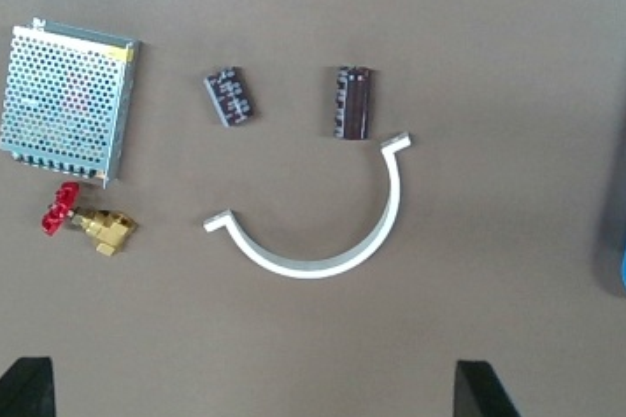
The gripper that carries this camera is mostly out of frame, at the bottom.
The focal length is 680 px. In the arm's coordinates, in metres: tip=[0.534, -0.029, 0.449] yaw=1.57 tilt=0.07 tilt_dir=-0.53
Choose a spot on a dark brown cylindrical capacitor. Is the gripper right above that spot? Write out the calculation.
Dark brown cylindrical capacitor: pixel (355, 79)
Where the gripper would land: (302, 136)
Offset right in the picture ≈ 0.046 m
Offset up in the picture ≈ 0.051 m
Picture right, in the arm's axes = (cos(yaw), sin(yaw)) = (cos(1.57), sin(1.57)) = (0.001, 1.000)
Picture up, in the arm's axes = (-sin(yaw), cos(yaw)) = (-1.000, 0.001)
Move = offset right · picture right + offset up · picture up = 0.046 · (0.001, 1.000) + 0.051 · (-1.000, 0.001) = (-0.051, 0.046) m
New position = tip + move = (0.534, -0.029) + (-0.051, 0.046) = (0.483, 0.017) m
Length of the move = √((-0.051)² + 0.046²) = 0.069 m
Lined up (within 0.02 m)? 0.069 ≥ 0.02, so no
